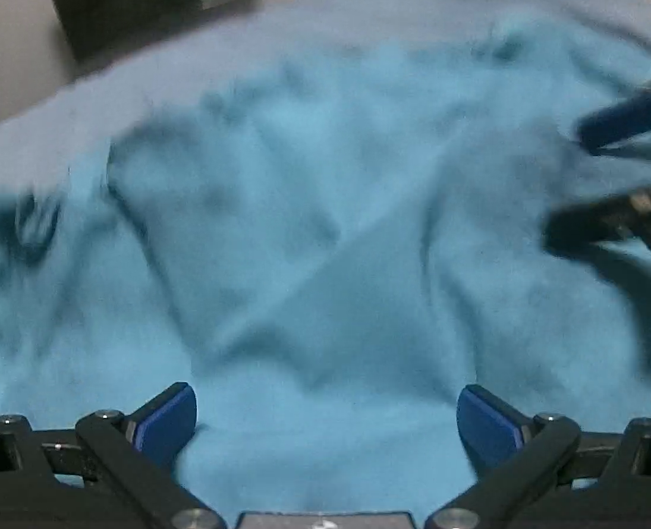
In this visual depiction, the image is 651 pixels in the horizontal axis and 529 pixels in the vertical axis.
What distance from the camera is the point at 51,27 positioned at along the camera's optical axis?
1334mm

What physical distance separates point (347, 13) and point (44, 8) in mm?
1446

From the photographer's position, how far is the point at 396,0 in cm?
68.7

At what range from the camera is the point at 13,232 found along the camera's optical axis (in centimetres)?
20.0

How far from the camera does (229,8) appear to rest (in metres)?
1.41

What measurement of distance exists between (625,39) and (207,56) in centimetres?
62.2

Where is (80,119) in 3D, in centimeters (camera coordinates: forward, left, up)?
(56.8, 36.9, 22.2)

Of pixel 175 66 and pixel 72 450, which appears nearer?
pixel 72 450

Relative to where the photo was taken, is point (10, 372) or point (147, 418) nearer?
point (147, 418)

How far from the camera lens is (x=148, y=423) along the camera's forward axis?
100mm

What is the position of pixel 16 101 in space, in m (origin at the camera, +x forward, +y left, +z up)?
(1.465, 1.328, 0.717)

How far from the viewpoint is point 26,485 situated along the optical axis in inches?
2.14

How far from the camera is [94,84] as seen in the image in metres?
0.73

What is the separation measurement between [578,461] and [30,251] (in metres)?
0.26

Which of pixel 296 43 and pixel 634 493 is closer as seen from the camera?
pixel 634 493

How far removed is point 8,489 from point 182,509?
3.1cm

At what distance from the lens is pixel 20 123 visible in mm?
703
